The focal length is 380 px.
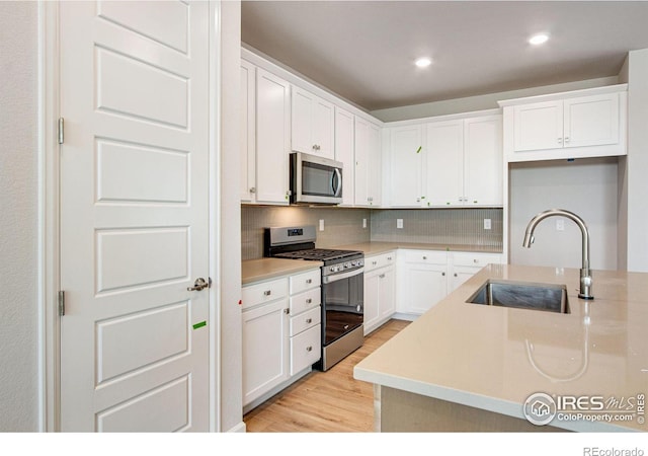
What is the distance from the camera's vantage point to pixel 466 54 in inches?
129

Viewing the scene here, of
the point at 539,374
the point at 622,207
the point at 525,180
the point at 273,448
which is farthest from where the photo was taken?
the point at 525,180

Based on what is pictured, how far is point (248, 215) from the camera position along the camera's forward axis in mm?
3059

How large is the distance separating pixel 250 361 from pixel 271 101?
5.90ft

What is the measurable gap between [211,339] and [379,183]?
124 inches

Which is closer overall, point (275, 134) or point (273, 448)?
point (273, 448)

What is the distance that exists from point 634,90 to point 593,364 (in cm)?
347

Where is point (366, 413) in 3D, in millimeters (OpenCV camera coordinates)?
(261, 1154, 2352)

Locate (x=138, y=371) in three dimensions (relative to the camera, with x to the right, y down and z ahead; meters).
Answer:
(-0.78, 0.60, 1.59)

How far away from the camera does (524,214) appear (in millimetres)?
4242

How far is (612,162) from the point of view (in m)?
3.80

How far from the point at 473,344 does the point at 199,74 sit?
1658 millimetres

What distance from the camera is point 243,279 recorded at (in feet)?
7.21

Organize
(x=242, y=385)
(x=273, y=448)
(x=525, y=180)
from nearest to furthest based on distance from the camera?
(x=273, y=448)
(x=242, y=385)
(x=525, y=180)

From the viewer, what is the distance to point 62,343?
1331 millimetres

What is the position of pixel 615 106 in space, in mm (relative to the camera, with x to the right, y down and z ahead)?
(2587, -1075, 3363)

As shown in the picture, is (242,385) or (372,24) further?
(372,24)

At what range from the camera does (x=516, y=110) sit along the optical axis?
376 cm

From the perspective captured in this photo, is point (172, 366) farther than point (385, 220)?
No

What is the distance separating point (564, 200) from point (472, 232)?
3.25 ft

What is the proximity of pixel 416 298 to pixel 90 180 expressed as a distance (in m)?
3.56

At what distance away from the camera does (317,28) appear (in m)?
2.83

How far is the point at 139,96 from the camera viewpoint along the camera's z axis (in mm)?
1568
